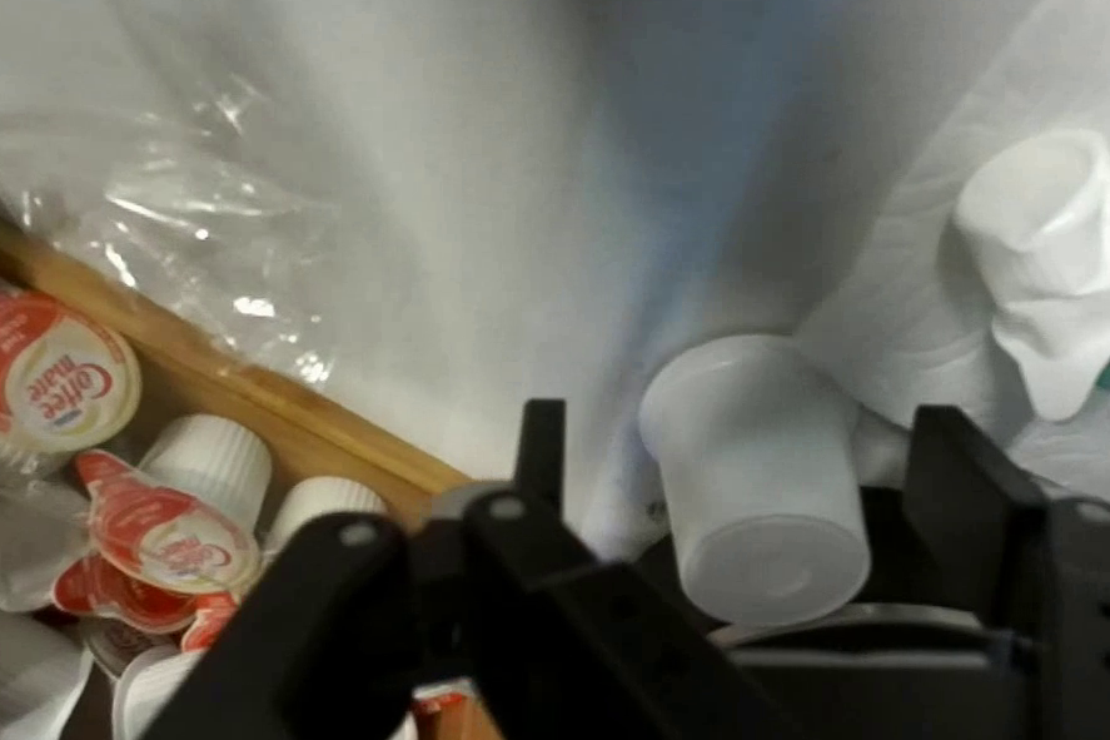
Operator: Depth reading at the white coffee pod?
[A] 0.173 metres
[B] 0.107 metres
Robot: A
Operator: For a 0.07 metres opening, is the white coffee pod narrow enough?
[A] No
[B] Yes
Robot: B
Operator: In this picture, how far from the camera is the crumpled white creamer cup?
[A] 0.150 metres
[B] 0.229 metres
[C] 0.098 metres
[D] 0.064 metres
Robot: A
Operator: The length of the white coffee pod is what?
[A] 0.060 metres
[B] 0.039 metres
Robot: A
